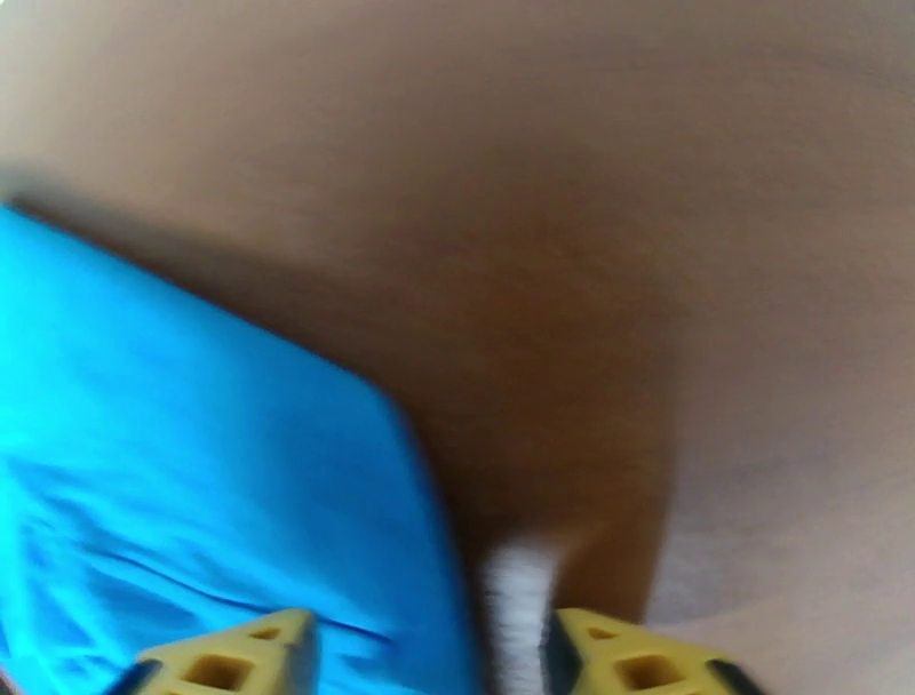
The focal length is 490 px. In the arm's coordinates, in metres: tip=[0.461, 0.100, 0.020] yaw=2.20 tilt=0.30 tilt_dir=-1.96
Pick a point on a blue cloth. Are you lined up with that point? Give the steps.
Blue cloth: at (201, 476)
Where the gripper would land: (455, 620)
Error right in the image ≈ -0.052 m
Error up in the image ≈ 0.029 m
Image right, in the arm's axes = (cos(yaw), sin(yaw)) = (cos(2.20), sin(2.20)) = (-0.589, 0.808)
Image up, in the arm's axes = (-sin(yaw), cos(yaw)) = (-0.808, -0.589)
Move = error right · image right + error up · image up = -0.052 · (-0.589, 0.808) + 0.029 · (-0.808, -0.589) = (0.007, -0.059) m
New position = tip + move = (0.461, 0.100) + (0.007, -0.059) = (0.468, 0.041) m
Length of the move = √(0.007² + (-0.059)²) = 0.059 m
Lined up (within 0.02 m)? 0.059 ≥ 0.02, so no
